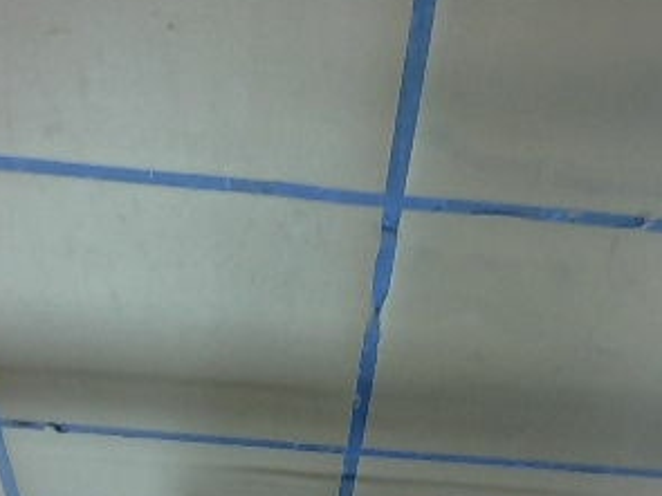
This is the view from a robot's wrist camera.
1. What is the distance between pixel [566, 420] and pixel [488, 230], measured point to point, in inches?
From pixel [566, 420] to pixel [488, 230] it is 7.2 in.
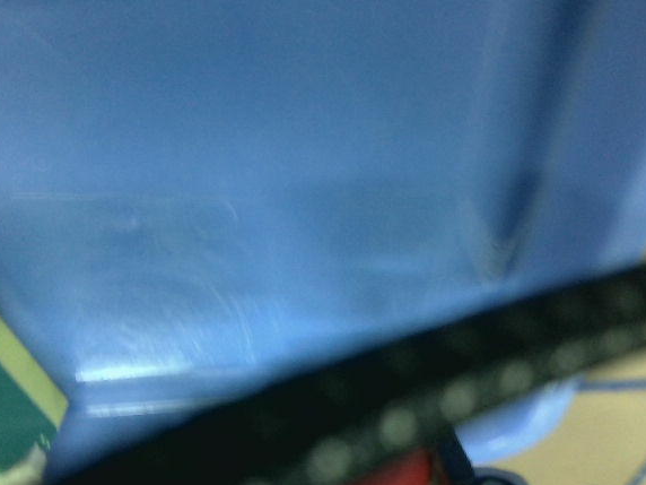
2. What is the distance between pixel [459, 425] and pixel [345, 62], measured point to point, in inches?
From pixel [459, 425] to pixel [345, 62] it is 3.8 in.
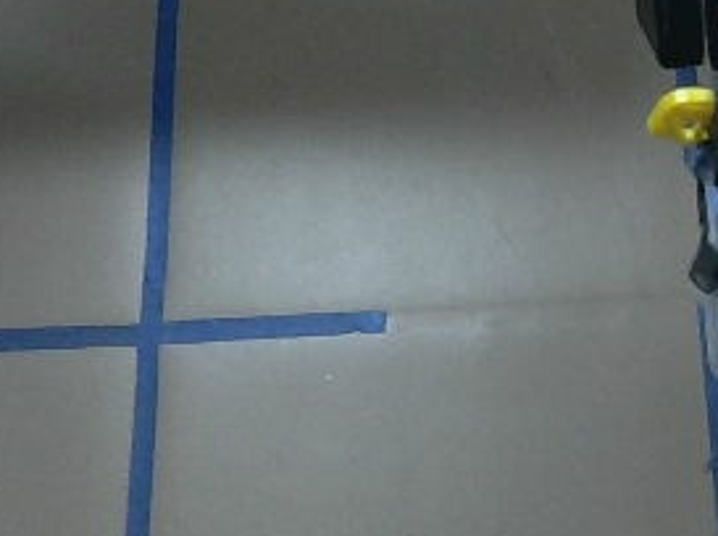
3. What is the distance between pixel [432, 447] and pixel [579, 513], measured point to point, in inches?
From pixel [432, 447] to pixel [579, 513] it is 2.4 in.
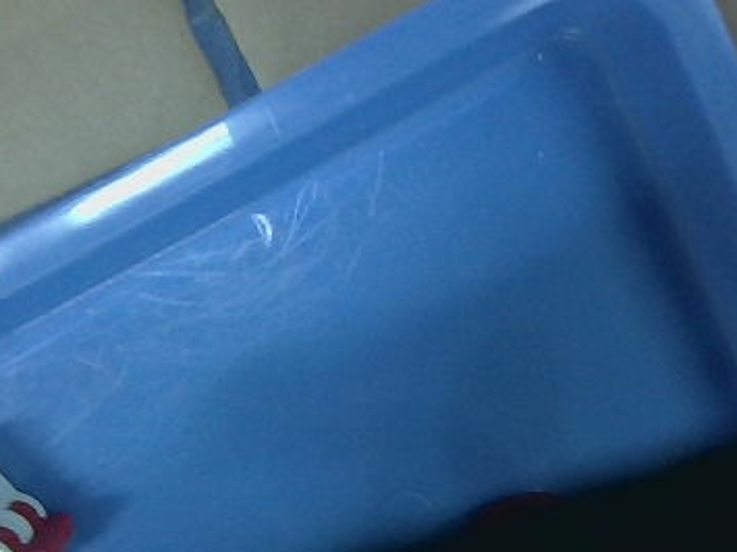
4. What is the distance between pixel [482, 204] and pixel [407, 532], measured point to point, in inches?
From pixel [482, 204] to pixel [407, 532] it is 4.1 in.
